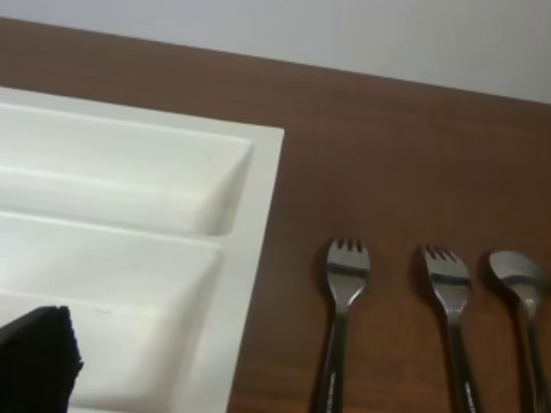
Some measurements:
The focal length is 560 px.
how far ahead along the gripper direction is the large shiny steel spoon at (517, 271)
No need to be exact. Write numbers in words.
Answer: twenty-three centimetres
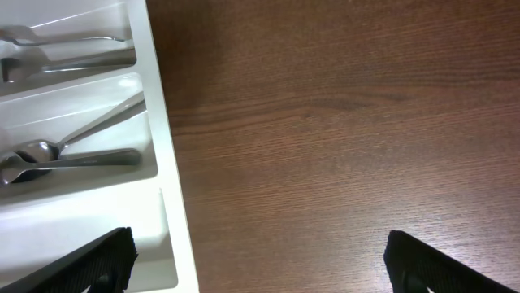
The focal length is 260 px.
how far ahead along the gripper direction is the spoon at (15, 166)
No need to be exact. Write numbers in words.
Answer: nineteen centimetres
